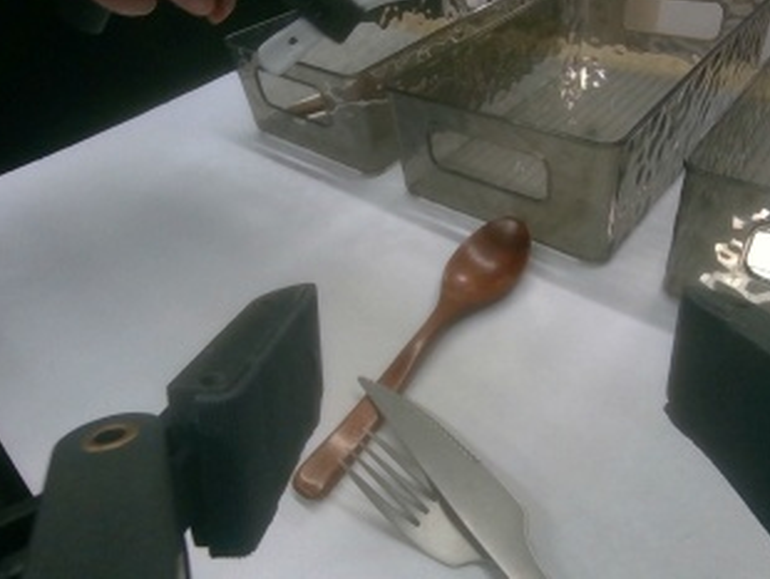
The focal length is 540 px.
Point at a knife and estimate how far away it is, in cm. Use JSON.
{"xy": [485, 508], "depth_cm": 20.3}
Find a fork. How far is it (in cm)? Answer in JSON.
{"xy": [401, 493], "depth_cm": 21.8}
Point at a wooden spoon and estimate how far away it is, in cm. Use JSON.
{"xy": [488, 262], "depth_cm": 28.9}
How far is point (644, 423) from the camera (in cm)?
23.1
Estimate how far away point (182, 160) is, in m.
0.447
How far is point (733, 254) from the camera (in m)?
0.241
